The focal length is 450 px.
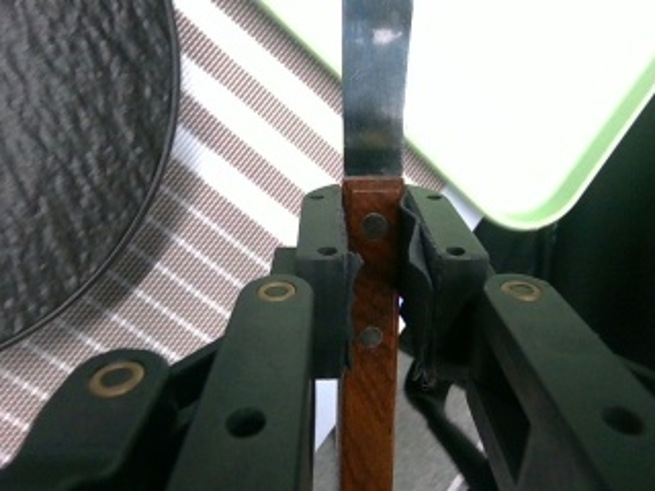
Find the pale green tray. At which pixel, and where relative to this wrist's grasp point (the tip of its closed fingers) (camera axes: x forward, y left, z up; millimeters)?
(563, 123), offset (101, -102, 61)

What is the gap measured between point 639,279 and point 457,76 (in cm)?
15.9

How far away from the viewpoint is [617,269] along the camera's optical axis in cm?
24.6

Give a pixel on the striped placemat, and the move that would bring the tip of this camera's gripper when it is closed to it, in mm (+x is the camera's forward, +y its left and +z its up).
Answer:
(244, 172), offset (69, 46, 31)

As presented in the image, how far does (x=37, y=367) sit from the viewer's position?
166mm

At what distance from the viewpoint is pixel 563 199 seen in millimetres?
204

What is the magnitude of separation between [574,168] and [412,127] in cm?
8.6

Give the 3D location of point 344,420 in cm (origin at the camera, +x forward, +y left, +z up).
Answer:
(10.6, -0.4, -4.2)

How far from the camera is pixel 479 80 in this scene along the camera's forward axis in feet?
0.655

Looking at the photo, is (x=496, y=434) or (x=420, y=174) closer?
(x=496, y=434)

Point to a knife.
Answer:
[373, 269]

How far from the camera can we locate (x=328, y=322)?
0.084 m

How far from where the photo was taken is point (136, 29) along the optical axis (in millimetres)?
150

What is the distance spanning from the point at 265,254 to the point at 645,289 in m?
0.215

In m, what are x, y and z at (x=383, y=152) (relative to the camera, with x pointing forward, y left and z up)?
(0.099, -0.013, 0.021)

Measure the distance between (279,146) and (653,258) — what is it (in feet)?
0.712

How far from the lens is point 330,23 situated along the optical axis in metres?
0.181

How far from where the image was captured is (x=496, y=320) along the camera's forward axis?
2.84 inches

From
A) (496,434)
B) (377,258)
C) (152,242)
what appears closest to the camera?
(496,434)

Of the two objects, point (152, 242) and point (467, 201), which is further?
point (467, 201)
